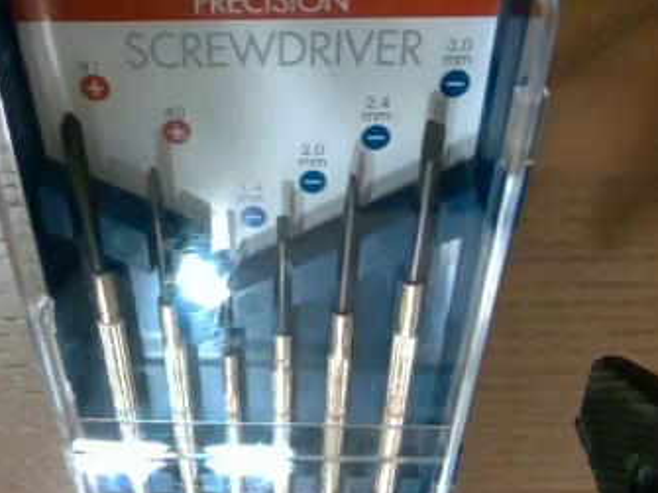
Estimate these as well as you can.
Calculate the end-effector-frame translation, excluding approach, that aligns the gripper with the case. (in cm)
Left 0.3 centimetres / up 4.1 centimetres.
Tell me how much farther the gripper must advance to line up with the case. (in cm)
1.6 centimetres.
